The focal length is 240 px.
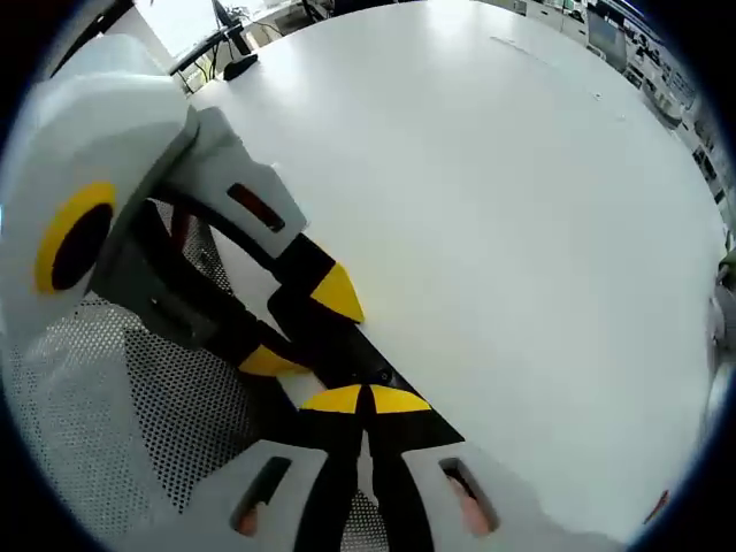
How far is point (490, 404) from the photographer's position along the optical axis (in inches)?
4.63

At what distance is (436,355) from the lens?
0.133 meters

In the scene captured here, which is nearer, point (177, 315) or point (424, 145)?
point (177, 315)

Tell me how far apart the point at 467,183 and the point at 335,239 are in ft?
0.352

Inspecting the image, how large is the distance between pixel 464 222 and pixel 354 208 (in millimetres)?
78

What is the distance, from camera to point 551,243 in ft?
0.447

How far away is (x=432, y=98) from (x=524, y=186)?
0.135 metres

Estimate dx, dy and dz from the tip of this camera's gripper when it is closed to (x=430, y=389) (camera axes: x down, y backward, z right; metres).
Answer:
(0.012, -0.001, 0.027)

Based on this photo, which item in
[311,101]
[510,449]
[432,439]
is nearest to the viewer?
[432,439]

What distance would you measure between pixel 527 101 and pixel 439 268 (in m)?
0.243

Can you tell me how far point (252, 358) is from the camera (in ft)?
0.372

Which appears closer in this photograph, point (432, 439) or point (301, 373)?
point (432, 439)

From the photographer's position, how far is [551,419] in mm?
103

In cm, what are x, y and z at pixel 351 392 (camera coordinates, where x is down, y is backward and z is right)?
(5.2, -9.7, -0.7)

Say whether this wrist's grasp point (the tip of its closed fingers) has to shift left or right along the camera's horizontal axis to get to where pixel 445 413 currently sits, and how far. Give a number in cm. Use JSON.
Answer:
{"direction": "right", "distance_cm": 3.6}

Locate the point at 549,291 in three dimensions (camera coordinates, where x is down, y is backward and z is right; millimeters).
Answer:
(11, -128, 122)

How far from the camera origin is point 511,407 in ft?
0.373

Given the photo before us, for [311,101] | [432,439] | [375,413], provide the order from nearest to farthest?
[432,439]
[375,413]
[311,101]

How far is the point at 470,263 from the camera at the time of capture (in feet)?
0.474

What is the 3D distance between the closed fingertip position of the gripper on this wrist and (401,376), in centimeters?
1.1

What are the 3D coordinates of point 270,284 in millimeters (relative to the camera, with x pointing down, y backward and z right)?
(7, -167, -69)

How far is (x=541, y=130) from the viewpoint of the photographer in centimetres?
16.4

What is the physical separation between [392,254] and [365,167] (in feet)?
0.262

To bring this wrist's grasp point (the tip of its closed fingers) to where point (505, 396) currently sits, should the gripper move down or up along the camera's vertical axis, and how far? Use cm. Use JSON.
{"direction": "down", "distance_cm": 1.9}

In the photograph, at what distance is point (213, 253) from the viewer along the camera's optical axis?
18.3 centimetres

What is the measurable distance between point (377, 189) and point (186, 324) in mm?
152

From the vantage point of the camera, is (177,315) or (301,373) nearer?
(177,315)
